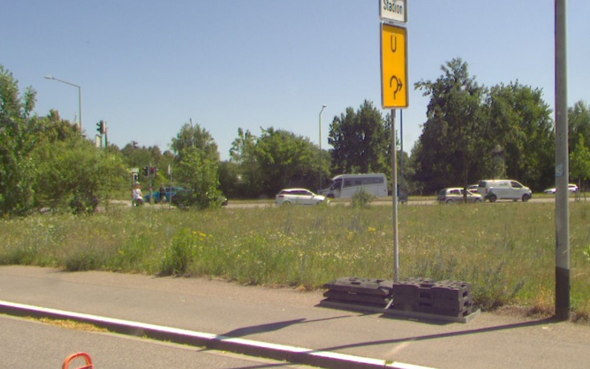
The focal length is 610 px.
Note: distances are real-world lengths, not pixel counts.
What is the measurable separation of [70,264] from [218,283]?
3.46 m

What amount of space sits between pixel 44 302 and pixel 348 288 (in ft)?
13.2

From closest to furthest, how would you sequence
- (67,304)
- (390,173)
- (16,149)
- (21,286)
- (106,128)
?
(67,304), (21,286), (16,149), (106,128), (390,173)

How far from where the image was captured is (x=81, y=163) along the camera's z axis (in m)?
26.9

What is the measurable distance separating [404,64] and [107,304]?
474 cm

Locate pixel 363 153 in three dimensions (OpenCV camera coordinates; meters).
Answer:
(7.99, -3.40, 69.23)

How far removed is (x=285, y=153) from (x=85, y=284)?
60165 millimetres

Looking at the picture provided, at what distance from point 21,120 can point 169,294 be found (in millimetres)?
19908

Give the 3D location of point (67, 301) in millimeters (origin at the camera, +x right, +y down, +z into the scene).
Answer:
(-2947, 1470, 8318)

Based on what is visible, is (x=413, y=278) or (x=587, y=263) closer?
(x=413, y=278)

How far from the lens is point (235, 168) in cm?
7321

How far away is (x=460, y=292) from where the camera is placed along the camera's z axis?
6286 mm

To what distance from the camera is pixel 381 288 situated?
6.91m

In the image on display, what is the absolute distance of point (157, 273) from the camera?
1018cm

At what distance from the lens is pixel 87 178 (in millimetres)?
28257

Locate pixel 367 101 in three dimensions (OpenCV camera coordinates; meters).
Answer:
(8.42, -9.14, 69.26)

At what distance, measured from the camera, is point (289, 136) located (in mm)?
73644

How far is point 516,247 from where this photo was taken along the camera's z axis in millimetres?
12838

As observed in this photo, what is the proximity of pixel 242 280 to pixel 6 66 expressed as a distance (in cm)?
2032

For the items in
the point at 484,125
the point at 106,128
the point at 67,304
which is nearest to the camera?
the point at 67,304

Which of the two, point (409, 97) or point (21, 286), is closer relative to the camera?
point (409, 97)

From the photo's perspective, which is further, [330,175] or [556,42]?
[330,175]

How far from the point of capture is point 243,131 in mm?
71750
